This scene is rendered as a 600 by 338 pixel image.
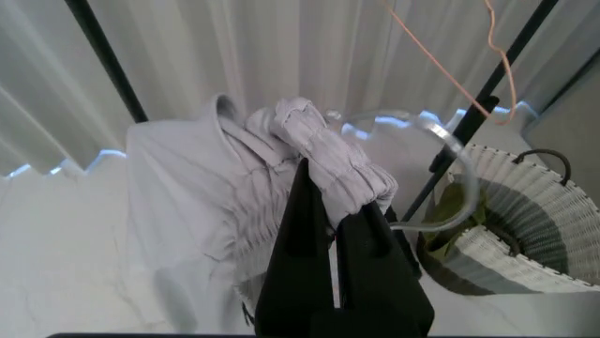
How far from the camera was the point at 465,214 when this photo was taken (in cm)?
77.6

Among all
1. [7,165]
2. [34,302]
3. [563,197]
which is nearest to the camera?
[563,197]

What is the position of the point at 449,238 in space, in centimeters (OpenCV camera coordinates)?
(42.3, 19.1, 85.0)

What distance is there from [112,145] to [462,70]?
168.0 centimetres

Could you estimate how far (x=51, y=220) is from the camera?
4.174 ft

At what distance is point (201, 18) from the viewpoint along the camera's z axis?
40.39 inches

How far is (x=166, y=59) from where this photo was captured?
1.135 meters

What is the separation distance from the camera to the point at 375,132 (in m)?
1.606

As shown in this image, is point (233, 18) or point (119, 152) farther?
point (119, 152)

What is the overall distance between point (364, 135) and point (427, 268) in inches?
28.26

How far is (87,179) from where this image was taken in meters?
1.390

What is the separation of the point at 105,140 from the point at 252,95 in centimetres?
74.0

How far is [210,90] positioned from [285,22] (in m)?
0.422

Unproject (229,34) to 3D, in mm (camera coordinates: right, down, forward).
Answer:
(-246, -479, 1066)

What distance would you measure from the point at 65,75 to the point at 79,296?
2.673ft

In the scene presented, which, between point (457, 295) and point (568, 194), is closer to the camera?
point (568, 194)

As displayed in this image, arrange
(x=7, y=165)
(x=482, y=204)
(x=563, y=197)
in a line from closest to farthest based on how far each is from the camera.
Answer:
(x=482, y=204) < (x=563, y=197) < (x=7, y=165)

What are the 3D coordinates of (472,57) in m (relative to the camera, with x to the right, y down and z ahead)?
(0.760, -0.490, 1.317)

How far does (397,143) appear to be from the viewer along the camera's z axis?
157.1 cm

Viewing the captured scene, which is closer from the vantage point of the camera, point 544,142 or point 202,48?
point 202,48

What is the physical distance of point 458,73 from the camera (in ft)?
4.554

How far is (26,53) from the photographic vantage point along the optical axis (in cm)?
101.7

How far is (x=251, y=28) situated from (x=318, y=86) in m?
0.406
